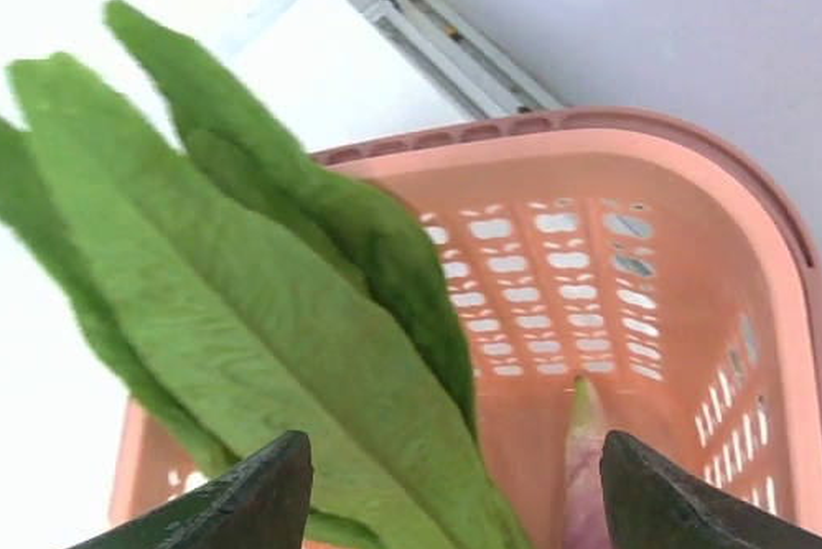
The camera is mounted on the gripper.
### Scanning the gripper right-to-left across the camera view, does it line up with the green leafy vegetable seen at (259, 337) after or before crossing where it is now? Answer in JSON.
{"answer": "after"}

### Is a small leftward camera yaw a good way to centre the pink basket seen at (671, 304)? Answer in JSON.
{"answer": "no"}

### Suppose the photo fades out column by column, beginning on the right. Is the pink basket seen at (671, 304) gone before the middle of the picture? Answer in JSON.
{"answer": "yes"}

